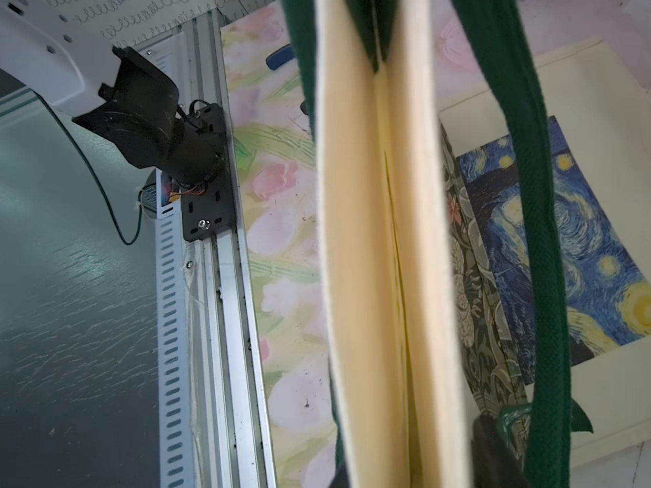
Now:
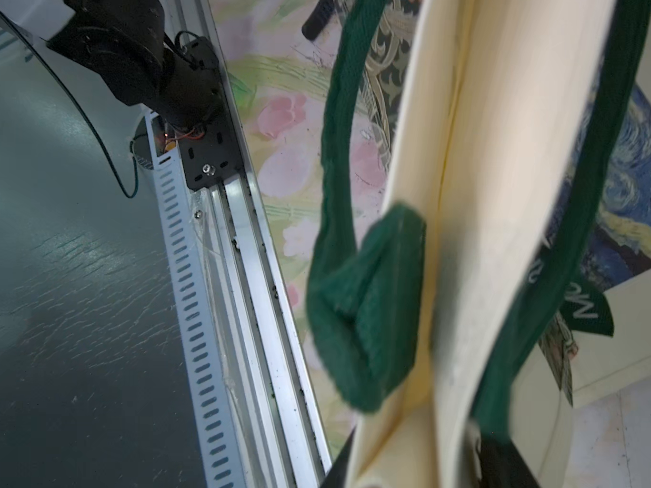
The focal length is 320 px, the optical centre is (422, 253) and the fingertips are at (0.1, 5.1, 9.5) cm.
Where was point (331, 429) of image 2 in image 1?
[283, 486]
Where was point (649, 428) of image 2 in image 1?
out of view
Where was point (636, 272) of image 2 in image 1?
[576, 361]
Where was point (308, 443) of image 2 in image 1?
out of view
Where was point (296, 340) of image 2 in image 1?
[262, 394]
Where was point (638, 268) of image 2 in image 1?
[578, 358]
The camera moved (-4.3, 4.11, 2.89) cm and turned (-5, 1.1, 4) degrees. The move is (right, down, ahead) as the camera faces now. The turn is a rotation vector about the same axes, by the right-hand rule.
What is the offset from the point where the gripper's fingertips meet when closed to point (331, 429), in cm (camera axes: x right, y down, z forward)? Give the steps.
Match in image 1: (283, 486)
Lens distortion: small, but non-square pixels can throw off triangulation
Depth by eye ≈ 30.5 cm
Right of the camera ≈ -8.7 cm
Down from the camera ≈ 15.6 cm
Offset = (right, down, depth) − fingertips = (-8.7, 15.6, 30.5) − (0.1, 5.1, 9.5) = (-8.8, 10.5, 21.0) cm
Between the fingers? no
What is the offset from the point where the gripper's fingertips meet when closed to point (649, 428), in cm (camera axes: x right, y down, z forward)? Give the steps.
Match in image 1: out of view, so can't triangulate
Depth by eye ≈ 25.7 cm
Right of the camera ≈ 18.3 cm
Down from the camera ≈ 13.1 cm
Offset = (right, down, depth) − fingertips = (18.3, 13.1, 25.7) − (0.1, 5.1, 9.5) = (18.2, 8.0, 16.2) cm
Between the fingers? no
